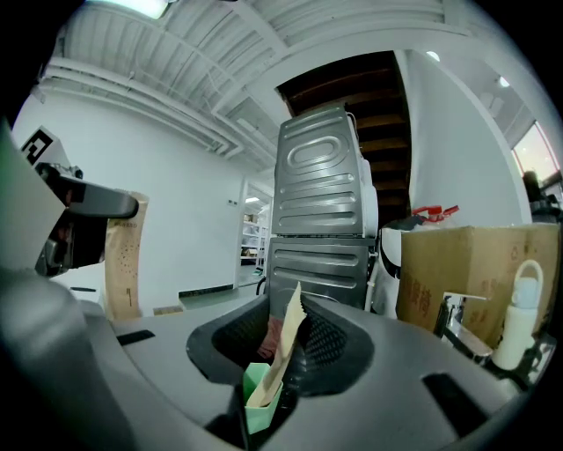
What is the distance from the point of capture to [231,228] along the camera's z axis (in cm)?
214.0

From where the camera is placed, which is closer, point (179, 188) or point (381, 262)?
point (381, 262)

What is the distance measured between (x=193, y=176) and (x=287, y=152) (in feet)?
5.089

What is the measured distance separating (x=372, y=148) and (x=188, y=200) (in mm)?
2393

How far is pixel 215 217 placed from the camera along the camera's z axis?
191.3 cm

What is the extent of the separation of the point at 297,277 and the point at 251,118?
1.946m

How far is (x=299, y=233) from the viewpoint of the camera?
2.114ft

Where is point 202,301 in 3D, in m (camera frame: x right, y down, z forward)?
(-1.105, 0.999, 1.569)

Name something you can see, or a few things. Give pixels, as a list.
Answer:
- tap (453,324)
- cardboard box (461,269)
- white bottle (519,318)

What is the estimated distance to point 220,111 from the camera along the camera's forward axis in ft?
3.829

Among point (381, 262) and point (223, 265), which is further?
point (223, 265)

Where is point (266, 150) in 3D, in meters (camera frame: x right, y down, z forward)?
(-0.247, -1.228, 1.869)

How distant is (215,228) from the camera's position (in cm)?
191.3

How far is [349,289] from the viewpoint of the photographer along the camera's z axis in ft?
1.606

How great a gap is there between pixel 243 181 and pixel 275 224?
188.8 cm

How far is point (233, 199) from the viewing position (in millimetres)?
2145

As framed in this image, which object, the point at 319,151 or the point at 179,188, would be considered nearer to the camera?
the point at 319,151

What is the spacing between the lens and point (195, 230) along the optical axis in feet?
5.497
